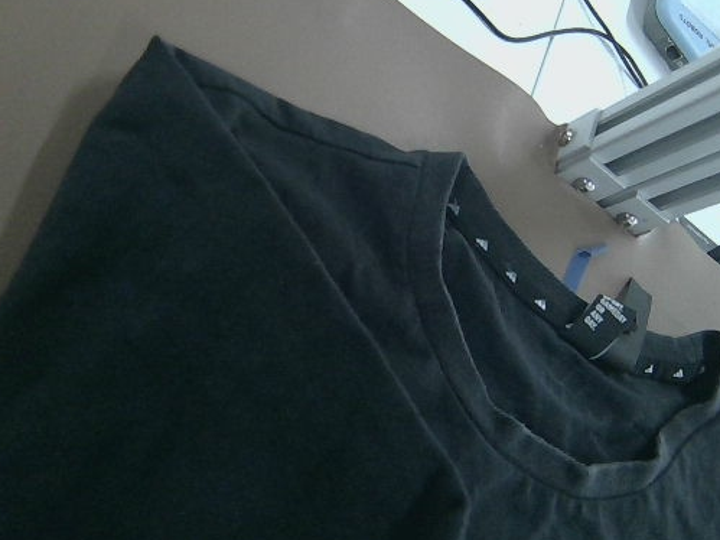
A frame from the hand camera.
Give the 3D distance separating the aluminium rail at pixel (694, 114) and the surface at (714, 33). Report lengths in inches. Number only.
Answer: 16.2
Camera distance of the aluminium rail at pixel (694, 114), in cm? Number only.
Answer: 27.5
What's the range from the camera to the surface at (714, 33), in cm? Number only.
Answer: 60.7
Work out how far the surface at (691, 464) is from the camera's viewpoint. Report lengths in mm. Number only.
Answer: 335
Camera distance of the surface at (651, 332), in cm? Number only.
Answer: 33.9
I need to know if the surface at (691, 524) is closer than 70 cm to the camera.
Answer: yes
